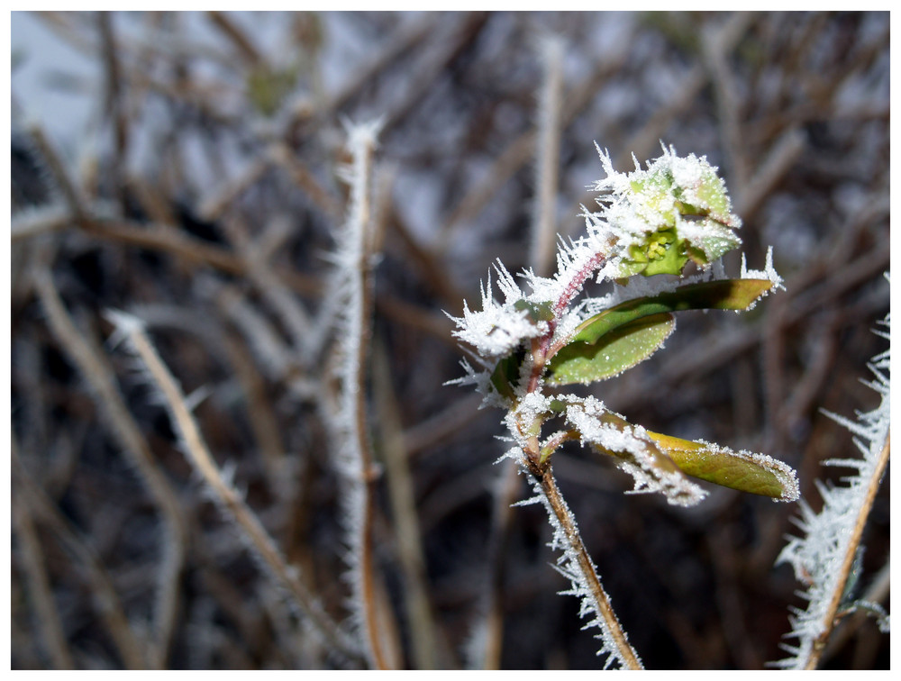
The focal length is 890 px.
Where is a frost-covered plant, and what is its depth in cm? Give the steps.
Location: (614, 345)
Endpoints: (607, 662), (665, 150)
Span in pixels = √((665 − 607)² + (662 − 150)²) = 515 px
True span ≈ 6.3 cm
Distance from the camera = focal length × true span / span in pixels = 890 × 6.3 / 515 = 10.9 cm
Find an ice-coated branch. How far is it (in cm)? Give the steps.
Location: (353, 391)
Endpoints: (353, 125), (371, 666)
Span in pixels = √((371 − 353)² + (666 − 125)²) = 541 px
True span ≈ 10.4 cm
Distance from the camera = focal length × true span / span in pixels = 890 × 10.4 / 541 = 17.1 cm
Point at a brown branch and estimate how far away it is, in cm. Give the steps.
Location: (850, 557)
Endpoints: (812, 668), (889, 432)
Span in pixels = √((889 − 812)² + (668 − 432)²) = 248 px
True span ≈ 3.5 cm
Distance from the camera = focal length × true span / span in pixels = 890 × 3.5 / 248 = 12.6 cm
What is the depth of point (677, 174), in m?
0.108
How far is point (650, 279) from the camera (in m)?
0.113
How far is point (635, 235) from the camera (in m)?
0.107
